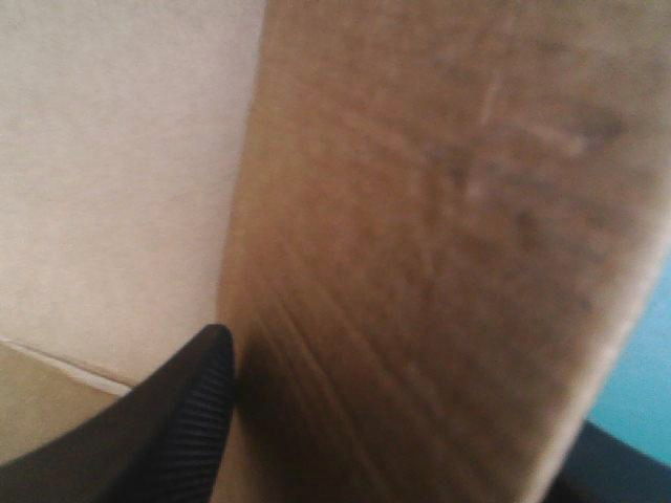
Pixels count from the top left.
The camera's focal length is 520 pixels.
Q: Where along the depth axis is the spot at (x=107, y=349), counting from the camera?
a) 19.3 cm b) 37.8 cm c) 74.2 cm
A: a)
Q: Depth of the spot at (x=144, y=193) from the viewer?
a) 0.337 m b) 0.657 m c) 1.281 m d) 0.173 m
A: d)
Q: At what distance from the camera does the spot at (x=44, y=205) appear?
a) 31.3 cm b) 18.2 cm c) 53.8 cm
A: b)
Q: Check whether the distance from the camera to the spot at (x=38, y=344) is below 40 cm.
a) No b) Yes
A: b)
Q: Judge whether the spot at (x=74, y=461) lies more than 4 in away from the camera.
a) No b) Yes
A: a)
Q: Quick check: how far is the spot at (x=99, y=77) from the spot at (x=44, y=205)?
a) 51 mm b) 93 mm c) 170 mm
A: a)
